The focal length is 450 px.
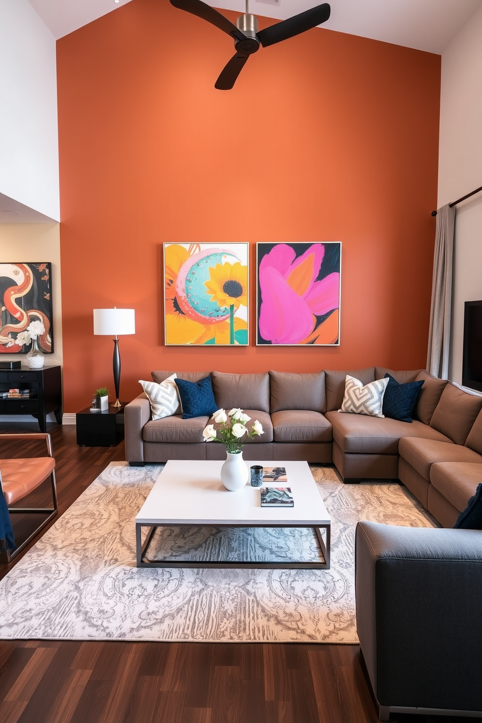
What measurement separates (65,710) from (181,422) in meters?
2.71

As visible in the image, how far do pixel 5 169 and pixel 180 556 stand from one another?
3.80 metres

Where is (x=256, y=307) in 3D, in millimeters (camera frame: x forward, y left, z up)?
(5219, -178, 623)

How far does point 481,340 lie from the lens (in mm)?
3914

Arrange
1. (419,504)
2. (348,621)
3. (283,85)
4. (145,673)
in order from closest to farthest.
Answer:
(145,673) < (348,621) < (419,504) < (283,85)

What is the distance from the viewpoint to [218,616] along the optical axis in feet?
7.03

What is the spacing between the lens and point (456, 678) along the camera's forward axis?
149 centimetres

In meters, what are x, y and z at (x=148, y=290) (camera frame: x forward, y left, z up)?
(5.32, 1.09, 0.84)

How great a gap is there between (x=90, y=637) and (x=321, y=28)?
5.99 meters

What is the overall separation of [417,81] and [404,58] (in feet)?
0.94

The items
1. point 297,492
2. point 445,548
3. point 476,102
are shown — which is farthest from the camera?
point 476,102

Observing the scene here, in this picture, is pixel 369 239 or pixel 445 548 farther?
pixel 369 239

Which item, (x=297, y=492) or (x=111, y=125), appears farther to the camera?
(x=111, y=125)

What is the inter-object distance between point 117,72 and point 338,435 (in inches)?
185

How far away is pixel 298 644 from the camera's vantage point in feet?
6.43

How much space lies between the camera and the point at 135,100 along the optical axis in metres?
5.16

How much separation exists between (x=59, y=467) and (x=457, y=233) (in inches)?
181

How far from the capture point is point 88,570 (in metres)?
2.53

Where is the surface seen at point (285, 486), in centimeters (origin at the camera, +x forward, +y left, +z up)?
(293, -29, -81)

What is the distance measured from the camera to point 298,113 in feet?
16.7

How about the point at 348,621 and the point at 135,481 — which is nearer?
the point at 348,621

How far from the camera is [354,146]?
5.10 meters

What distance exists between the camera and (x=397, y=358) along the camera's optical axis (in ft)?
17.4
